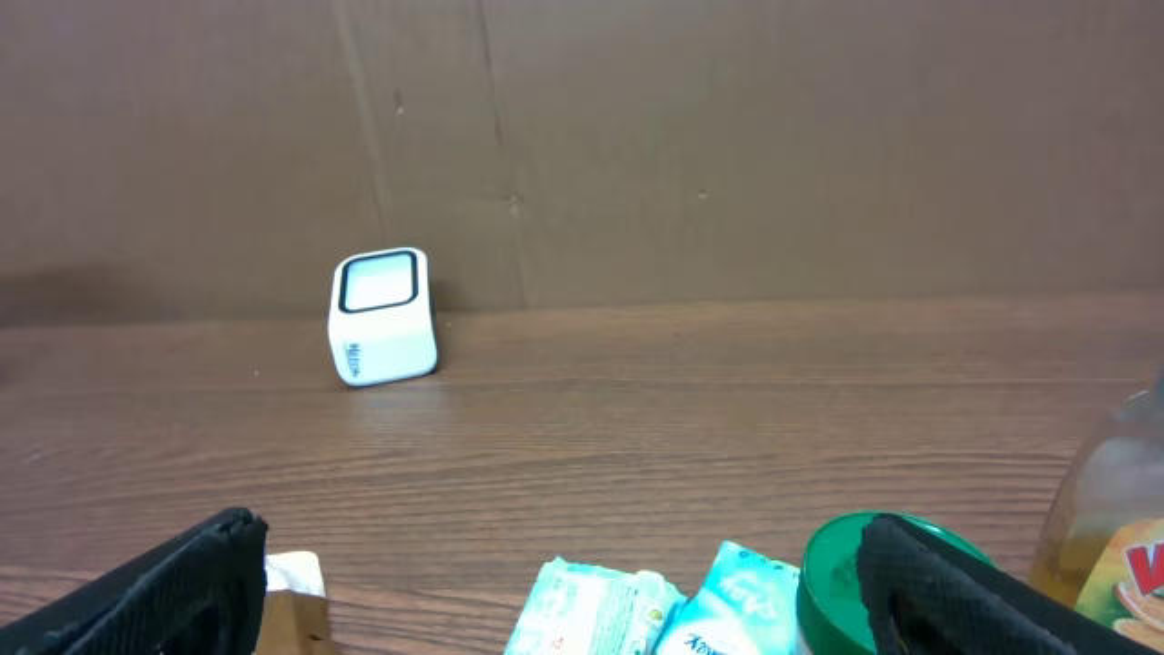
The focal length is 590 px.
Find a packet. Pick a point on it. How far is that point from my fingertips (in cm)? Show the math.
Where the fingertips would meet: pixel (575, 541), depth ≈ 9.5 cm
Packet: pixel (595, 612), depth ≈ 26.7 cm
Forward = object depth - fingertip depth = 26.7 - 9.5 = 17.2 cm
Right of the fingertips ≈ 0.9 cm
Down from the fingertips ≈ 9.6 cm
Straight-line distance = √(forward² + right² + down²) = √(17.2² + 0.9² + 9.6²) = 19.7 cm
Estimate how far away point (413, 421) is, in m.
0.472
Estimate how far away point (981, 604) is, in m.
0.068
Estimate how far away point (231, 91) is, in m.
0.609
